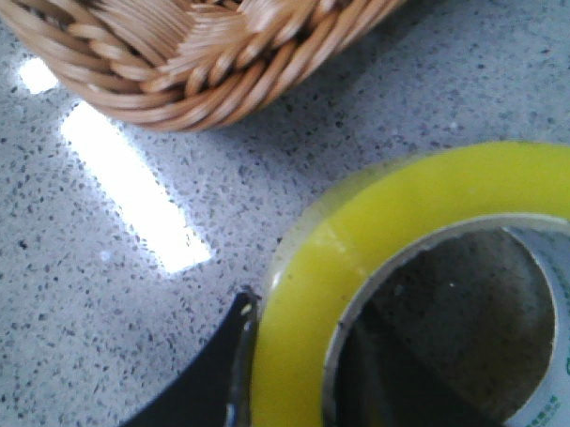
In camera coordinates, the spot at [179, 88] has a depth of 9.9 cm.
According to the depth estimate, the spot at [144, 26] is 11.1 cm from the camera.
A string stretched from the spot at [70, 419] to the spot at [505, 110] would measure 19.1 cm.
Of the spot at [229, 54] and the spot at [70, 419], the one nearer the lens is the spot at [229, 54].
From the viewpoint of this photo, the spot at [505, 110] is 16.8 cm away.
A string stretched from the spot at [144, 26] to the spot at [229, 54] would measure 2.9 cm.
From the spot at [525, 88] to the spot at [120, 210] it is 15.3 cm.
